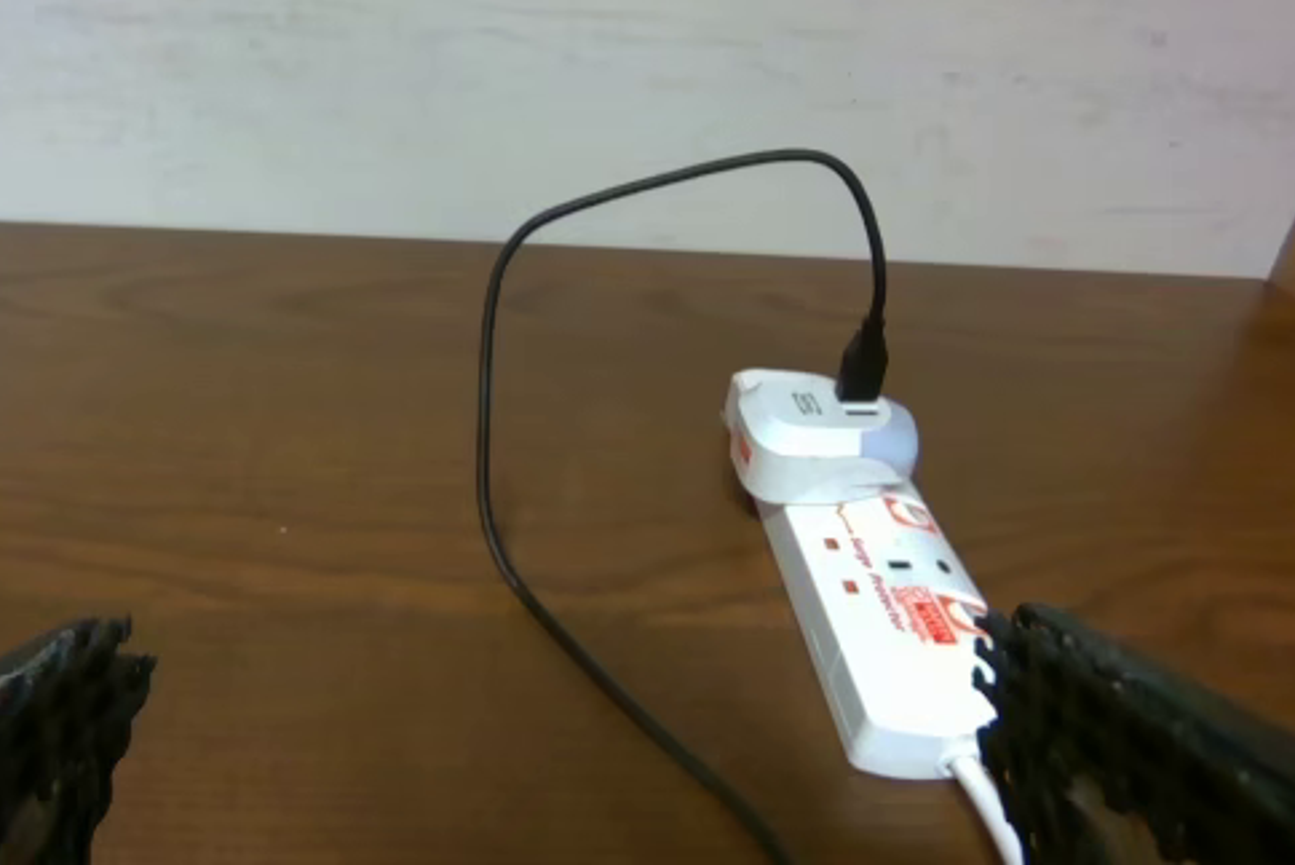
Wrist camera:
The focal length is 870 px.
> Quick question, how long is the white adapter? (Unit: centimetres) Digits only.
15.7
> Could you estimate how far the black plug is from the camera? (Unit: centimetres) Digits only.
34.9
